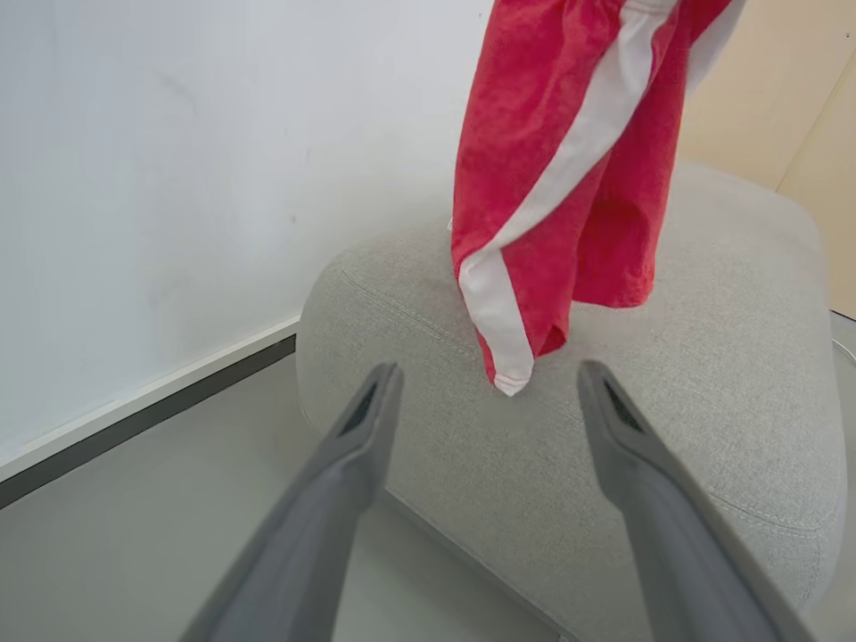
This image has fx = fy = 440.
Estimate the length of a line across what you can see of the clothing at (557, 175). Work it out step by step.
True span ≈ 13.8 cm
Opposite edges: (460, 144), (664, 210)
Apparent span = √((664 - 460)² + (210 - 144)²) = 214 px
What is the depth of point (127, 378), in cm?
55.7
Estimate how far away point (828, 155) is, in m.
1.22
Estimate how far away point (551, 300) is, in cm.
30.4
